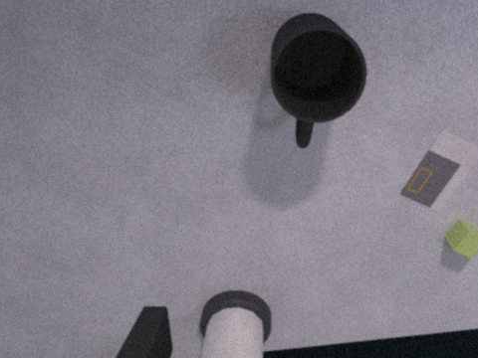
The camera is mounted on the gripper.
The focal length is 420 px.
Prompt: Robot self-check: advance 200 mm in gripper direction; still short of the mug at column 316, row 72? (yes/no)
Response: Yes.

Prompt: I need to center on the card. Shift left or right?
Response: Right.

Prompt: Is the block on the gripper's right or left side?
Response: Right.

